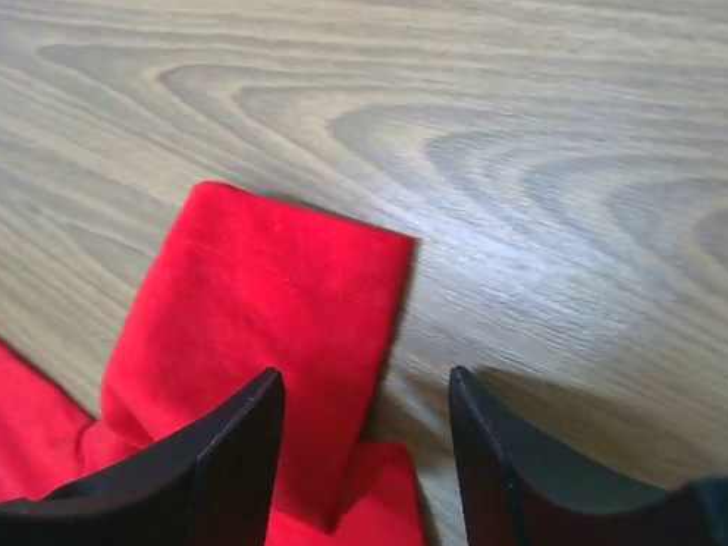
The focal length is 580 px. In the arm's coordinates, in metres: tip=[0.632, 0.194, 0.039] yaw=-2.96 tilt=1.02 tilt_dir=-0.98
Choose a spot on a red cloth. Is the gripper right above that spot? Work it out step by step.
Red cloth: at (257, 284)
Where the gripper would land: (398, 376)
Gap right in the image ≈ -0.044 m
Gap up in the image ≈ 0.027 m
Image right, in the arm's axes = (cos(yaw), sin(yaw)) = (cos(-2.96), sin(-2.96)) = (-0.984, -0.181)
Image up, in the arm's axes = (-sin(yaw), cos(yaw)) = (0.181, -0.984)
Move = gap right × image right + gap up × image up = -0.044 × (-0.984, -0.181) + 0.027 × (0.181, -0.984) = (0.048, -0.019) m
Target = tip + move = (0.632, 0.194) + (0.048, -0.019) = (0.680, 0.175) m
Length of the move = √(0.048² + (-0.019)²) = 0.052 m
Lined up (within 0.02 m)? 0.052 ≥ 0.02, so no
